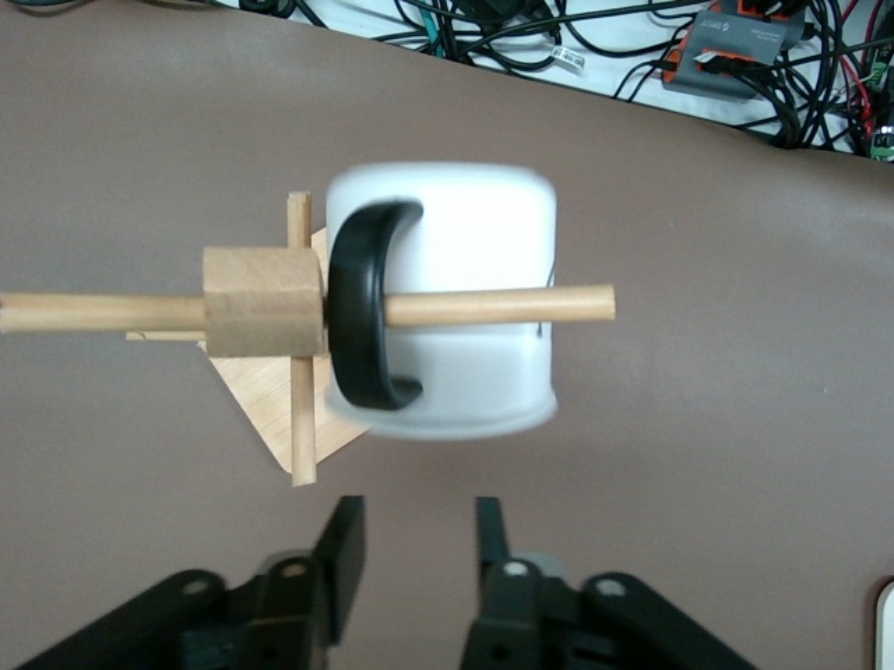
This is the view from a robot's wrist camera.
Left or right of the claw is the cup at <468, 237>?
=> Right.
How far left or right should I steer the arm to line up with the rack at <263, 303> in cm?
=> 3.4 centimetres to the left.
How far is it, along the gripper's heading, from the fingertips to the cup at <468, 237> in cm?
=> 2.6 centimetres.
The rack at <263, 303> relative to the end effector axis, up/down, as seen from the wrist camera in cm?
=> 7.4 centimetres up.
